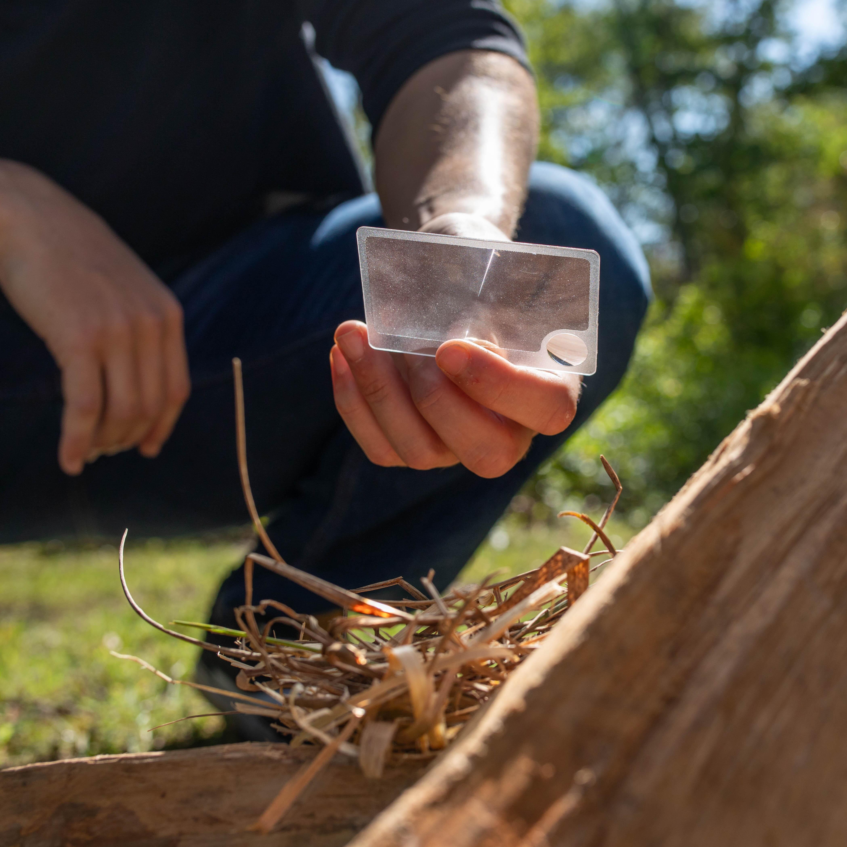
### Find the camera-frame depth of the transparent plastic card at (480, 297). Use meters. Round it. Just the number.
0.41

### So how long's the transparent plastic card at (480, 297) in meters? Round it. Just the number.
0.08

